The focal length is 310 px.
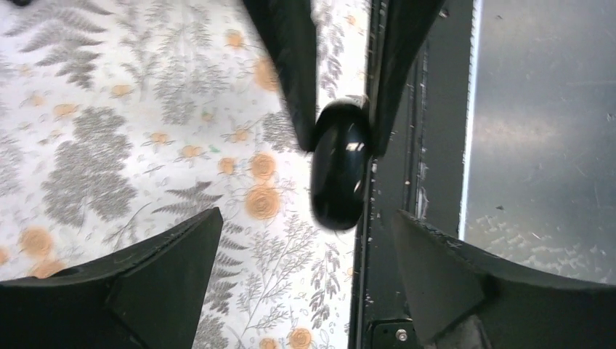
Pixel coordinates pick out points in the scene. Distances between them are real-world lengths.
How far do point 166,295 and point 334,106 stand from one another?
86mm

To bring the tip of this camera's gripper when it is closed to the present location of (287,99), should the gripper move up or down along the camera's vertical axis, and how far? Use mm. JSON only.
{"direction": "up", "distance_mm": 45}

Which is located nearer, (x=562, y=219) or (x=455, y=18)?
(x=455, y=18)

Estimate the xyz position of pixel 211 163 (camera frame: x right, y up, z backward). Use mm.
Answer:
(-110, 15, -348)

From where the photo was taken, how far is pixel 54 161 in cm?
32.2

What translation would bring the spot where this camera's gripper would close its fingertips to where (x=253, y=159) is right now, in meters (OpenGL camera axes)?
(-0.061, 0.039, -0.206)

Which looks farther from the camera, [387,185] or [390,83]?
[387,185]

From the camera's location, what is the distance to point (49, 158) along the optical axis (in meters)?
0.321

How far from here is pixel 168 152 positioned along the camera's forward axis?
0.340 m

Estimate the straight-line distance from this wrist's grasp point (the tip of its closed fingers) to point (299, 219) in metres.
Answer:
0.222

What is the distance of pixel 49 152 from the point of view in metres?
0.321

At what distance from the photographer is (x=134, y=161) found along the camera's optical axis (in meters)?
0.335

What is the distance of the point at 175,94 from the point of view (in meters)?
0.337

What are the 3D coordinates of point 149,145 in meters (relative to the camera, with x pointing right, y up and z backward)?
(-0.173, 0.035, -0.336)

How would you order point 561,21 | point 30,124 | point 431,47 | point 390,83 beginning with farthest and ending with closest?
1. point 561,21
2. point 431,47
3. point 30,124
4. point 390,83

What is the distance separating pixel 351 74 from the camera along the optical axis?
0.366 metres

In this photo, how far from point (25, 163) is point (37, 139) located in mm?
28

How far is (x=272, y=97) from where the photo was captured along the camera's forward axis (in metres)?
0.353

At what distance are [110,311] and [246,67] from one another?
321 mm

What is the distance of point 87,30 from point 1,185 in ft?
0.593

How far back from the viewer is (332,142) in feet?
0.371

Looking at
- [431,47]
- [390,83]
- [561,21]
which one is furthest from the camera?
[561,21]

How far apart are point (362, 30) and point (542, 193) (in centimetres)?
32.1

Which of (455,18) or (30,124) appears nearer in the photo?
(30,124)

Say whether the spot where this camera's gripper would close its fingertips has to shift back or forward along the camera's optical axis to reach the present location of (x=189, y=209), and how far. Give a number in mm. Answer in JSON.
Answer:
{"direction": "forward", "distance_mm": 198}

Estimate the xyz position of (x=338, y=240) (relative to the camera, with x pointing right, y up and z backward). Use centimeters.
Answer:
(3.5, -7.5, -37.8)

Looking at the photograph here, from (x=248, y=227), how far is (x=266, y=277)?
6.4 centimetres
